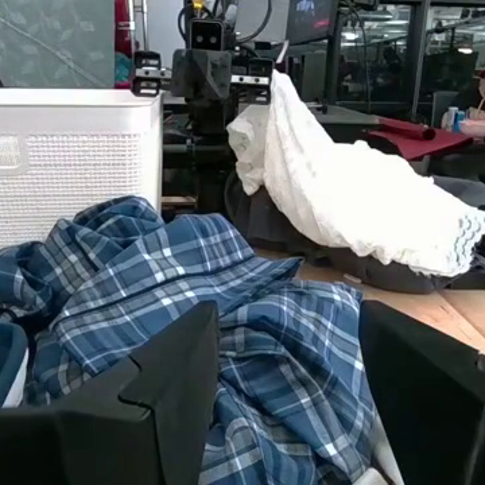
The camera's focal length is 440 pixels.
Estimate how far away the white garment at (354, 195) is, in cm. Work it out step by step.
True size ~ 33.6 cm
Edge pixels: (239, 117), (465, 270)
Apparent size = sqrt((465 - 239)**2 + (270 - 117)**2) = 273 px
Depth = focal length * true size / apparent size = 440 * 33.6 / 273 = 54.2 cm
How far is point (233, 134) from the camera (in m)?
0.584
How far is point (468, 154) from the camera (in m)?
2.794
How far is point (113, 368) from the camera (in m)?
0.066
